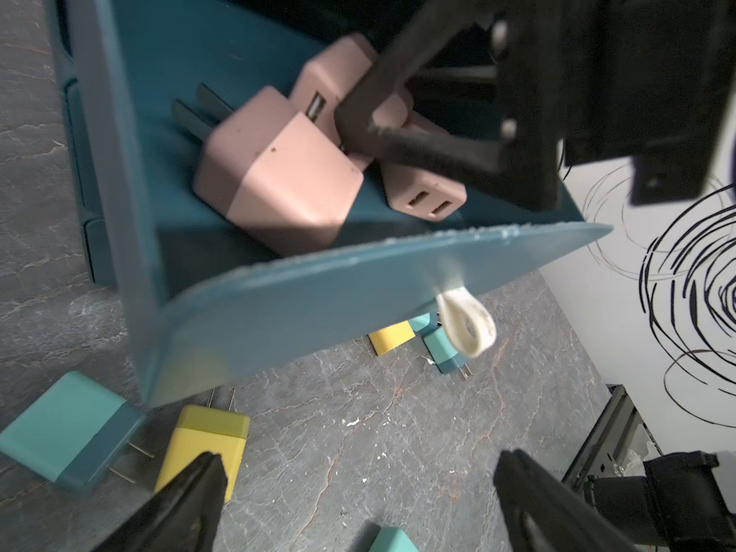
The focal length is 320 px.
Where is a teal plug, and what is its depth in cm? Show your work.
Location: (67, 439)
Endpoints: (32, 404), (115, 460)
Apparent size = sqrt((115 - 32)^2 + (460 - 404)^2) = 100 px
Real size: about 4.7 cm
Distance from the camera = focal length * real size / apparent size = 320 * 4.7 / 100 = 15.0 cm
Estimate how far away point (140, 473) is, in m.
0.18
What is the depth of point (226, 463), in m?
0.19
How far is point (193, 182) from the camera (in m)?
0.11
